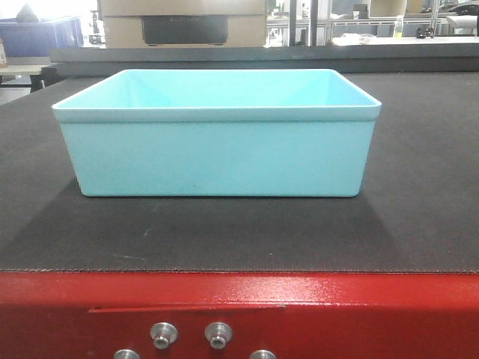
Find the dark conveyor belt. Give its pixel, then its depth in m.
(415, 206), 0.376 m
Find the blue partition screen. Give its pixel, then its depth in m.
(19, 38), 1.800 m
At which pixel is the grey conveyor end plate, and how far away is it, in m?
(357, 60), 1.072 m
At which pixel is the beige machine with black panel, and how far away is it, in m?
(126, 23), 1.097 m
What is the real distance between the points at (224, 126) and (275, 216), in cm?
10.3
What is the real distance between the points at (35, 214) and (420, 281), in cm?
35.8
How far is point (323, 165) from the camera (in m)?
0.372
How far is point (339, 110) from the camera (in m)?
0.345
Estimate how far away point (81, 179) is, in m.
0.390
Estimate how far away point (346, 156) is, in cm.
36.7
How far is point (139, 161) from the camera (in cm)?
37.8
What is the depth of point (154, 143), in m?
0.368
